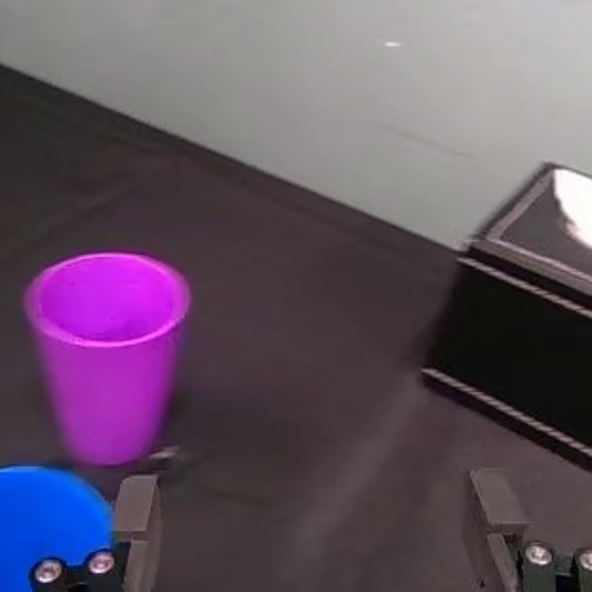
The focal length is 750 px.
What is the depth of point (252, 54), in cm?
87.9
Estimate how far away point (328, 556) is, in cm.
31.8
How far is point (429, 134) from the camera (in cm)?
78.9
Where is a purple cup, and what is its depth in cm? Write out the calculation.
Position in the image: (107, 313)
Edge pixels: (95, 254), (147, 451)
Size in pixels = √((147 - 95)² + (451 - 254)²) = 204 px
True size ≈ 9.4 cm
Distance = focal length · true size / size in pixels = 750 · 9.4 / 204 = 34.6 cm
